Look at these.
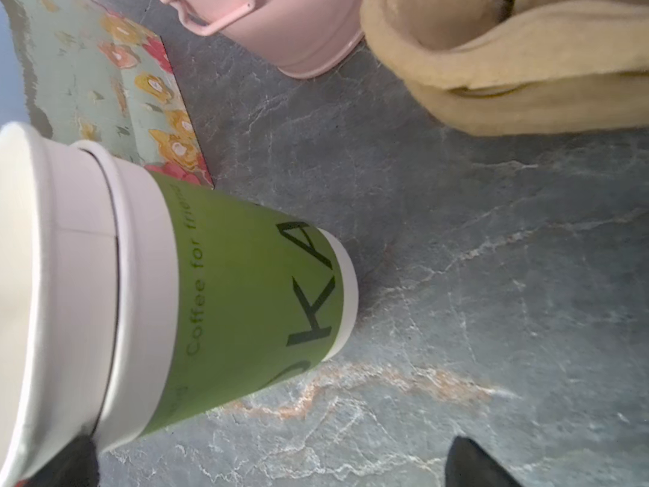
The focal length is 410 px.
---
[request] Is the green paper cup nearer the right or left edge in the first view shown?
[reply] Left.
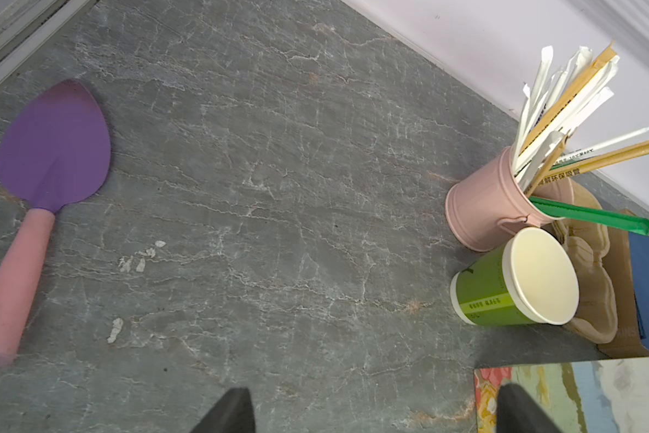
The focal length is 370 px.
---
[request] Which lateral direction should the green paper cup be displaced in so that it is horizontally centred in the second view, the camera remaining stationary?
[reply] Left.
